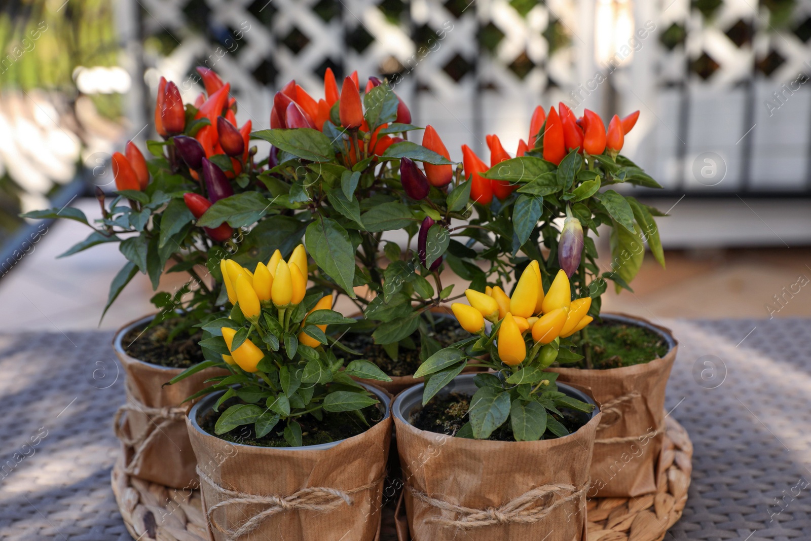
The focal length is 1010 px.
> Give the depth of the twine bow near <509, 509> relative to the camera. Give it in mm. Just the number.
522
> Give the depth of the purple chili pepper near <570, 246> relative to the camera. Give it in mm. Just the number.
532
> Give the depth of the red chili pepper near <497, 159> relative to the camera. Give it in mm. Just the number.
576
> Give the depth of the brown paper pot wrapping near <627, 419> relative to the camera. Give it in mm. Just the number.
615
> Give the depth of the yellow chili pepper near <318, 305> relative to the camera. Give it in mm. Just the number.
546
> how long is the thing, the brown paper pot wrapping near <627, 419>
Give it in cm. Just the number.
11.0
